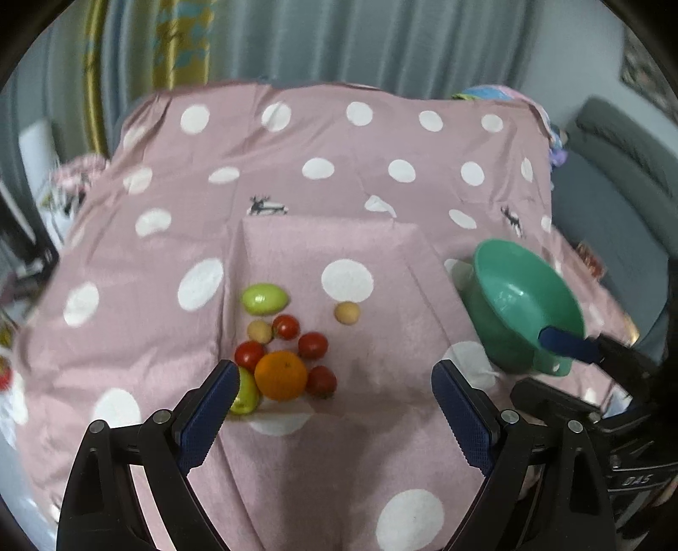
Operator: What's the 3D distance the spot at column 284, row 473 to the spot at column 428, row 362? Use a full sentence.
Robot: The distance from the spot at column 284, row 473 to the spot at column 428, row 362 is 18.4 cm.
Operator: Tell me how far into the scene the spot at column 428, row 362 sits, measured from the camera. Use a full sentence.
Robot: Along the camera's viewing axis, the spot at column 428, row 362 is 26.3 cm out.
Operator: Does the camera see the spot at column 507, row 354 from a shorter distance than the spot at column 284, row 473?
Robot: no
Operator: How far is the spot at column 507, row 354 from the spot at column 467, row 96? Use a full sentence.
Robot: Taking depth into account, the spot at column 507, row 354 and the spot at column 467, row 96 are 80.8 cm apart.
Operator: Estimate the camera's range to the spot at column 237, row 459. Use a full sentence.
Robot: Relative to the camera, the spot at column 237, row 459 sits at a depth of 16.1 cm.
Operator: Is the spot at column 304, row 94 further back in the scene than the spot at column 467, row 96?
Robot: no
Operator: Please tell me the depth of the spot at column 248, row 463 as seen from the camera. Use a full sentence.
Robot: Along the camera's viewing axis, the spot at column 248, row 463 is 16.1 cm out.
